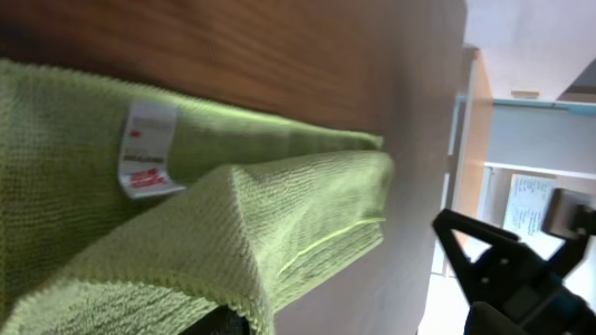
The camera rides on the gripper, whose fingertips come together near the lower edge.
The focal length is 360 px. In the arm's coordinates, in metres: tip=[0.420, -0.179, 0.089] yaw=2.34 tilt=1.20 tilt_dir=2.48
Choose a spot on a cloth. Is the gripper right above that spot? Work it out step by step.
Cloth: pixel (116, 267)
Where the gripper would land: (94, 250)
Gap right in the image ≈ -0.018 m (measured parallel to the ground, though from here the point appears right of the landing spot)
Gap up in the image ≈ 0.012 m (measured parallel to the ground, though from here the point appears below the landing spot)
Image right, in the arm's axes = (cos(yaw), sin(yaw)) = (cos(2.34), sin(2.34)) = (-0.696, 0.718)
Image up, in the arm's axes = (-sin(yaw), cos(yaw)) = (-0.718, -0.696)
Move = gap right × image right + gap up × image up = -0.018 × (-0.696, 0.718) + 0.012 × (-0.718, -0.696) = (0.004, -0.021) m
New position = tip + move = (0.420, -0.179) + (0.004, -0.021) = (0.424, -0.200) m
Length of the move = √(0.004² + (-0.021)²) = 0.021 m
Lined up (within 0.02 m)? 0.021 ≥ 0.02, so no
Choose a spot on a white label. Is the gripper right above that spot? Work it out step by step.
White label: pixel (143, 176)
Where the gripper would land: (94, 250)
Gap right in the image ≈ 0.024 m
Gap up in the image ≈ 0.022 m
Image right, in the arm's axes = (cos(yaw), sin(yaw)) = (cos(2.34), sin(2.34)) = (-0.696, 0.718)
Image up, in the arm's axes = (-sin(yaw), cos(yaw)) = (-0.718, -0.696)
Move = gap right × image right + gap up × image up = 0.024 × (-0.696, 0.718) + 0.022 × (-0.718, -0.696) = (-0.033, 0.002) m
New position = tip + move = (0.420, -0.179) + (-0.033, 0.002) = (0.387, -0.177) m
Length of the move = √((-0.033)² + 0.002²) = 0.033 m
Lined up (within 0.02 m)? 0.033 ≥ 0.02, so no
